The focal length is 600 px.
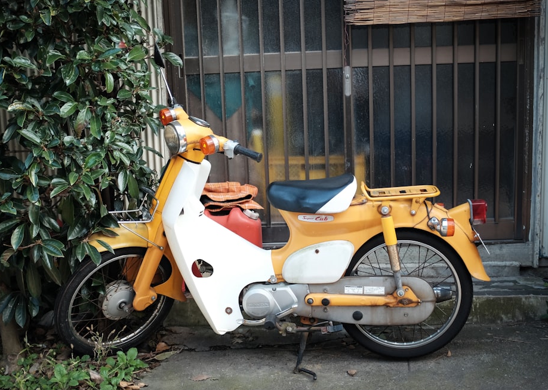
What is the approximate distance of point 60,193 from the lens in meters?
3.85

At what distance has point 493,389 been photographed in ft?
12.1

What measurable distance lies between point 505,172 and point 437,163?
59 cm

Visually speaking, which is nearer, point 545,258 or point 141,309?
point 141,309

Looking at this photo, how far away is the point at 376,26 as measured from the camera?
5.02 m

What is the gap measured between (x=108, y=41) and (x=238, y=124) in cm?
153

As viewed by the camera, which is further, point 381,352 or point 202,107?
point 202,107

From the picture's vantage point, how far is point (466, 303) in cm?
409

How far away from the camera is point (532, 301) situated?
184 inches

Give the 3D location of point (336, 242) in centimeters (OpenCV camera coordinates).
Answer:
(43, 32, 407)

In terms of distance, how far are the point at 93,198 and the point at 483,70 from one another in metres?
3.34

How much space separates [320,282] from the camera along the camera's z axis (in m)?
4.07

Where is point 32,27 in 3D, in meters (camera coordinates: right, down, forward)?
(-1.52, -1.05, 3.77)

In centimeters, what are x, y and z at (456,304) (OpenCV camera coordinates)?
(124, 75, 411)

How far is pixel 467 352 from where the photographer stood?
424 cm

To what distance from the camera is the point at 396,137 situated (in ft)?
17.0

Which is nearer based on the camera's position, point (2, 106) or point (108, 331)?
point (2, 106)

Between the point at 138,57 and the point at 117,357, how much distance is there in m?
2.07

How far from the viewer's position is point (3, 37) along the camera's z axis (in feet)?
12.5

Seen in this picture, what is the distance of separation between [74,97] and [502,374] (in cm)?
334

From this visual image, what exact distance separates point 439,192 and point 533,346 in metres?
1.36
